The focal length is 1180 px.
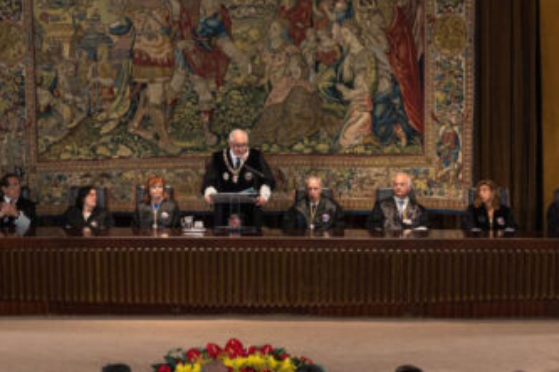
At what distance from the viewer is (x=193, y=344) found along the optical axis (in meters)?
6.67

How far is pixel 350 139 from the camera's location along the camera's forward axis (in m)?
10.7

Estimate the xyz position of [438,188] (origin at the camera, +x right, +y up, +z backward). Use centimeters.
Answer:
(143, -2, -1067)

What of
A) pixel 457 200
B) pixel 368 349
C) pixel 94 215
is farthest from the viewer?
pixel 457 200

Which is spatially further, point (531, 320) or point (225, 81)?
point (225, 81)

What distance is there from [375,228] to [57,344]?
282cm

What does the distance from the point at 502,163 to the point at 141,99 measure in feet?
10.9

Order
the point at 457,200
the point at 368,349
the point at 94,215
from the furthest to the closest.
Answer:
the point at 457,200 → the point at 94,215 → the point at 368,349

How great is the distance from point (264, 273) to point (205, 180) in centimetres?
174

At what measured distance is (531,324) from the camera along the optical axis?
751 centimetres

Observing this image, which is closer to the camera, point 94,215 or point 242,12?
point 94,215

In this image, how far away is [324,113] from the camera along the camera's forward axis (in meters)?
10.7

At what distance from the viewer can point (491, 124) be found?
10737 millimetres

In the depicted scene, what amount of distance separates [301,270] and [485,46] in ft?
13.2

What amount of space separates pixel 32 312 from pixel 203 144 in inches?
133

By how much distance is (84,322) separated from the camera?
24.3 feet

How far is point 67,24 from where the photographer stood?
10.7 meters

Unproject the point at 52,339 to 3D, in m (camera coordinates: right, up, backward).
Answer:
(-1.32, -0.90, -6.79)

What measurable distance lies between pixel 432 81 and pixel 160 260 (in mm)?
4132

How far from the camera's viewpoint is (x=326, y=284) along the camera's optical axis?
7.54 meters

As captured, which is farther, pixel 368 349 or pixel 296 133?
pixel 296 133

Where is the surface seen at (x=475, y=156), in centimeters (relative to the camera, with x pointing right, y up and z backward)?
(176, 26, -1072)

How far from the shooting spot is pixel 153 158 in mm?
10651
